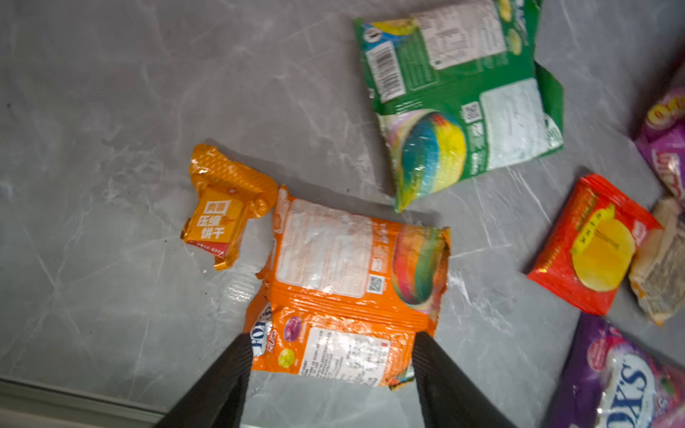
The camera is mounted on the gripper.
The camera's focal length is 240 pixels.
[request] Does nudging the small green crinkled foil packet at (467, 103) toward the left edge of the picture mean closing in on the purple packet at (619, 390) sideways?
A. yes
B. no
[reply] B
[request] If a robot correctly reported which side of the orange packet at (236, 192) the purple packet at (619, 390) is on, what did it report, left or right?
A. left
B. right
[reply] B
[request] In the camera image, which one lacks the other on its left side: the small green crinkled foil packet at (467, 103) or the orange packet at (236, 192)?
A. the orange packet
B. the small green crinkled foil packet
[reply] A
